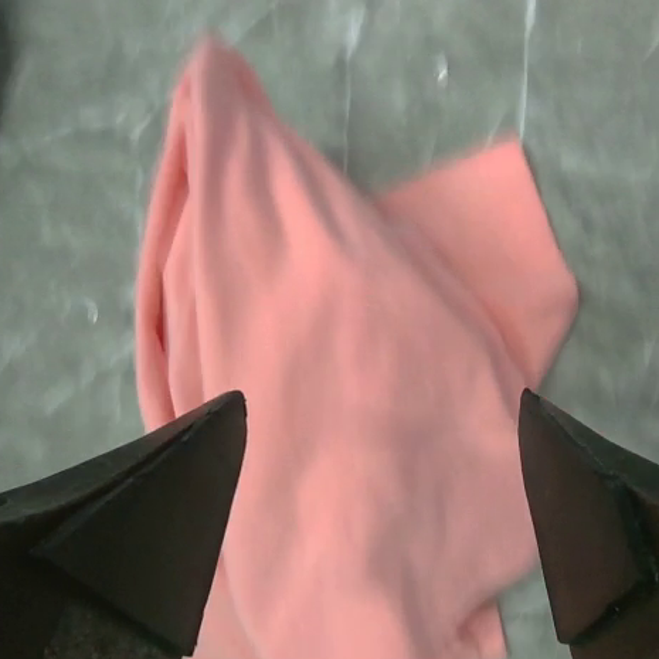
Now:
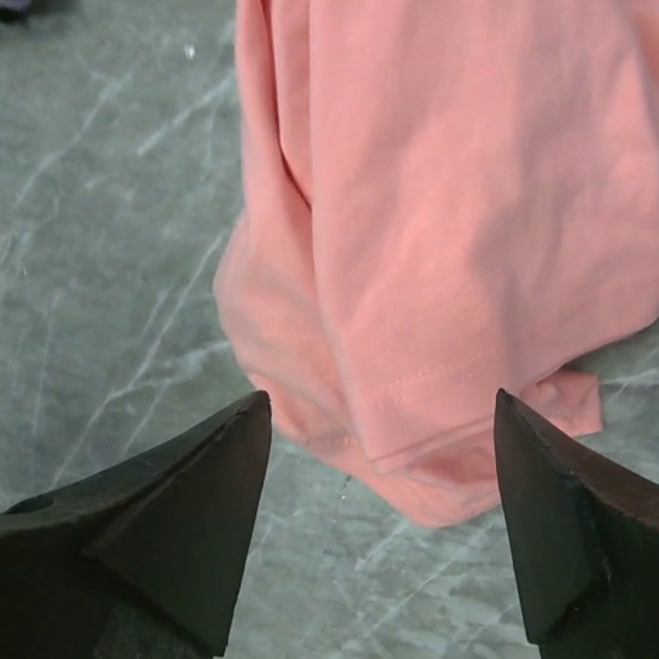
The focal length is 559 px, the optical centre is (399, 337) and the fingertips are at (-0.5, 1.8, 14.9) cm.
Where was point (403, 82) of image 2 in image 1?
[292, 427]
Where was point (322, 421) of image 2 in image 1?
out of view
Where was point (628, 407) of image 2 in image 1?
[528, 633]
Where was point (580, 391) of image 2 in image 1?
[484, 625]
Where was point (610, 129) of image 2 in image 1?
[474, 423]
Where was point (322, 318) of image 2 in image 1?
[243, 627]
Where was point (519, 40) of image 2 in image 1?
[388, 378]
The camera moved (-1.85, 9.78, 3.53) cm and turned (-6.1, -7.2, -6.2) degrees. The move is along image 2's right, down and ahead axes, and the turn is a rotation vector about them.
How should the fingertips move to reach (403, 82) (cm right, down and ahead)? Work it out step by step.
Match in image 1: (292, 427)
Lens distortion: small
Without the rotation = (292, 427) rotated by (6.1, 7.2, 6.2) degrees = (359, 358)
Disparity in y = 358 - 82 = 276 px
Pixels from centre = 358 - 337 = 21 px
Depth = (focal length * move down - pixels from centre * move ahead) / disparity = (559 * 9.78 - 21 * 3.53) / 276 = (5467.02 - 74.13) / 276 = 5392.89 / 276 = 19.5 cm
Right of the camera = (x - centre x) * depth / focal length = (403 - 399) * 19.5 / 559 = 0.1 cm
Down from the camera = (y - centre y) * depth / focal length = (82 - 337) * 19.5 / 559 = -8.9 cm
From the fingertips = (right, down, depth) - fingertips = (0.1, -8.9, 19.5) - (-0.5, 1.8, 14.9) = (0.6, -10.7, 4.6) cm
Would closing now pinch that exact spot? no
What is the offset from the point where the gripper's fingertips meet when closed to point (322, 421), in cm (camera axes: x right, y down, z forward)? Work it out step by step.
Match in image 1: out of view, so can't triangulate
Depth by eye ~ 26.5 cm
Right of the camera = (x - centre x) * depth / focal length = (322 - 399) * 26.5 / 559 = -3.7 cm
Down from the camera = (y - centre y) * depth / focal length = (421 - 337) * 26.5 / 559 = 4.0 cm
From the fingertips = (right, down, depth) - fingertips = (-3.7, 4.0, 26.5) - (-0.5, 1.8, 14.9) = (-3.2, 2.2, 11.6) cm
Would closing now pinch that exact spot? no
